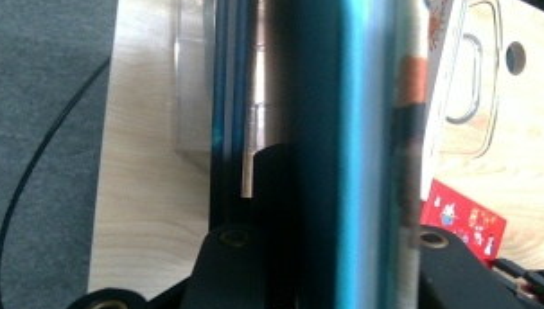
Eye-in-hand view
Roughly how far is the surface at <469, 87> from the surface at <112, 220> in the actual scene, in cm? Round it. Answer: 34 centimeters
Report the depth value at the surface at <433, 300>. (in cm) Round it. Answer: 6 centimeters
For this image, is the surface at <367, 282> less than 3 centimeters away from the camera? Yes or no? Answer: no
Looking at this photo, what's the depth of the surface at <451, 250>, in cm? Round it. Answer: 7 centimeters
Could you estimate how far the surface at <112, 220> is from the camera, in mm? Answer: 334 millimeters
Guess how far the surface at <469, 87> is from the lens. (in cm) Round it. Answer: 35 centimeters
